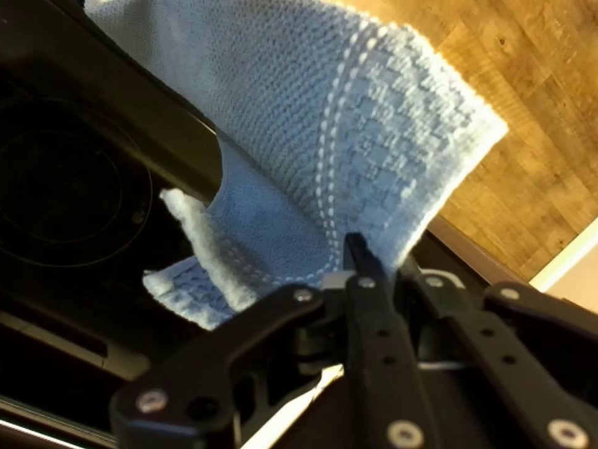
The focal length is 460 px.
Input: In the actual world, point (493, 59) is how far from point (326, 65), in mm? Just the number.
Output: 1613
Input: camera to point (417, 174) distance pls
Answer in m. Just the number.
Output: 0.145
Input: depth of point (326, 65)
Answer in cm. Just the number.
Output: 15.8
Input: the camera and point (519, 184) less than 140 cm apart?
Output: Nope.
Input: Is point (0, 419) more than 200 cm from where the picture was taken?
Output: Nope.
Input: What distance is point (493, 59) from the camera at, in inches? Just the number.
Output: 61.0
